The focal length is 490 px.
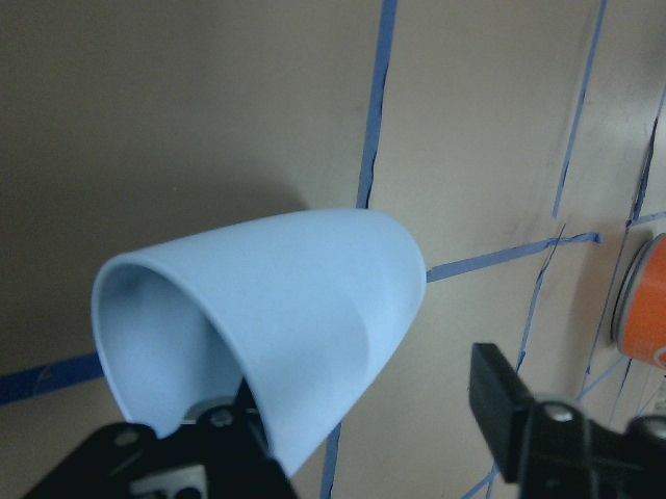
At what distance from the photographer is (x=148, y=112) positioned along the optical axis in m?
0.160

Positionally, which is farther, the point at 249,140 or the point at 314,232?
the point at 249,140

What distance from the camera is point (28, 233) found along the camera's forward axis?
0.145m

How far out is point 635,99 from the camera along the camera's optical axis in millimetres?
485

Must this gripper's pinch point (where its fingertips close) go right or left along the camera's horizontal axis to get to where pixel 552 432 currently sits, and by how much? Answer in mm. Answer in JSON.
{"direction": "right", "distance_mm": 32}

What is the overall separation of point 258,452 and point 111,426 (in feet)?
0.116

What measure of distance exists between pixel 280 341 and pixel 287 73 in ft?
0.376

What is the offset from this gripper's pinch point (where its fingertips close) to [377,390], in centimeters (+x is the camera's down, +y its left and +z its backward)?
(5.0, -1.1, -14.3)

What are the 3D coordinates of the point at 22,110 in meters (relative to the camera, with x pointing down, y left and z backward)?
(-0.038, 0.089, -0.136)

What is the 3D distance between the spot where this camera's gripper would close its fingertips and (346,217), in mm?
56

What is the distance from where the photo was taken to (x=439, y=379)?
1.171 ft

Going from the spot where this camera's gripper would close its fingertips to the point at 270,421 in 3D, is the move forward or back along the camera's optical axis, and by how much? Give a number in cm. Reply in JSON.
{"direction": "back", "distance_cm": 4.1}

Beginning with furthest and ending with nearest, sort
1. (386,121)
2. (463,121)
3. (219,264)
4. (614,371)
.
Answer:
(614,371)
(463,121)
(386,121)
(219,264)

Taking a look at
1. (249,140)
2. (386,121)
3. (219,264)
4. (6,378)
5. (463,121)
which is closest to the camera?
(219,264)

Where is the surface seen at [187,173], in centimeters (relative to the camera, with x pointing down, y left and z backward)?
(-2.7, 5.5, -17.5)

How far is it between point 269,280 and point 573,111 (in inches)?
13.86

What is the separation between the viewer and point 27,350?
0.154 meters

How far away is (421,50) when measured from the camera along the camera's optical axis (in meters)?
0.244

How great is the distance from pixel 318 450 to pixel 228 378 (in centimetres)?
12.0

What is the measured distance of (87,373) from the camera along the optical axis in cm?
17.0

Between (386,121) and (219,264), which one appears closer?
(219,264)

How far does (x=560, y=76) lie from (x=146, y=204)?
31.7 cm

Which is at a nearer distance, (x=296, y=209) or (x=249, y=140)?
(x=249, y=140)

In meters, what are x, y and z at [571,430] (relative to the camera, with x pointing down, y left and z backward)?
(0.038, -0.048, -0.100)

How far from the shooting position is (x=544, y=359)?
0.511 meters

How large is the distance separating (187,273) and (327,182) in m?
0.113

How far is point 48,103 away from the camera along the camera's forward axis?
5.50 inches
